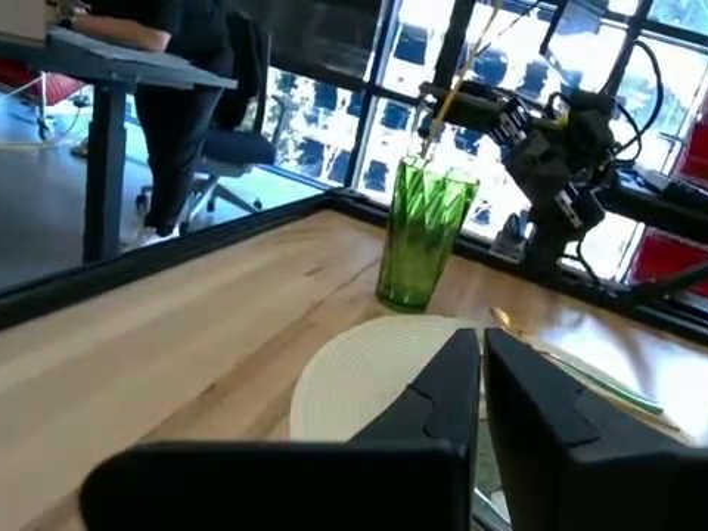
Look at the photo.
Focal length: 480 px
Would the cup go between two walls 200 mm apart? Write 1 for yes and 0 for no.

1

Estimate how far from the lens the cup is. [mm] No need to be exact. Leave out the unit.

485

The cup length in mm? No need to be exact. Leave out the unit.

159

